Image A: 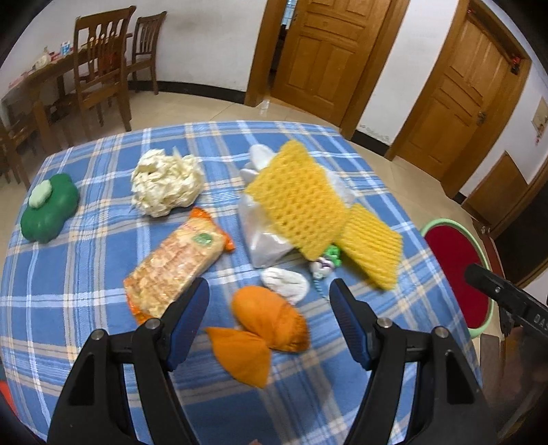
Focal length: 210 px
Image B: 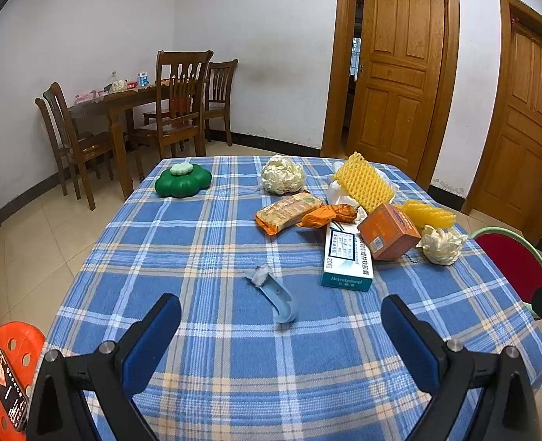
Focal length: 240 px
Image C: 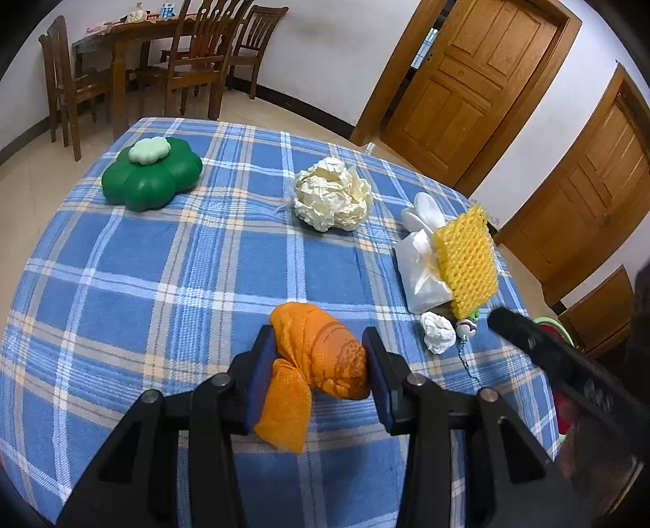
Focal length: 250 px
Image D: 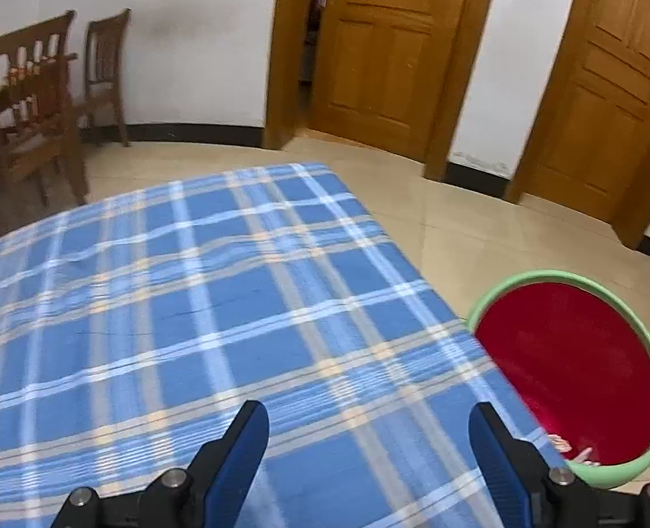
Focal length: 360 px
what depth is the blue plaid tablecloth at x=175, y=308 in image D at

9.8 inches

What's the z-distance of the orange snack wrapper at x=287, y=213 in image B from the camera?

11.4 inches

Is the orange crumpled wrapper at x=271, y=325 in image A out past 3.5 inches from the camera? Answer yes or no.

yes

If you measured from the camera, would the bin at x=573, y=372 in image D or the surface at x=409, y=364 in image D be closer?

the surface at x=409, y=364 in image D

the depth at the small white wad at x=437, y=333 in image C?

6.5 inches

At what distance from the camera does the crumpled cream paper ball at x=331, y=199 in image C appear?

7.0 inches

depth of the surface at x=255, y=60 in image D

64.0 inches

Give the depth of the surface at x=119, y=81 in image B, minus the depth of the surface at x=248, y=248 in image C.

38.1 inches

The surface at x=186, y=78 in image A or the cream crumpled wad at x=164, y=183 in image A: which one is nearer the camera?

the cream crumpled wad at x=164, y=183 in image A

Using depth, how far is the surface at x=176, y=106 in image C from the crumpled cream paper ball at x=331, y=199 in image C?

78.0 inches

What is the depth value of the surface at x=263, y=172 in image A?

5.7 inches

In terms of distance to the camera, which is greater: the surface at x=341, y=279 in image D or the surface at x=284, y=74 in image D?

the surface at x=284, y=74 in image D

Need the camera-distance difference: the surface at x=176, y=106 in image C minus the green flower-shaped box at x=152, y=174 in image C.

46.7 inches

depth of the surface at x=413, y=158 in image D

77.6 inches

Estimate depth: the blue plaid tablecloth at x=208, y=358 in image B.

6.1 inches

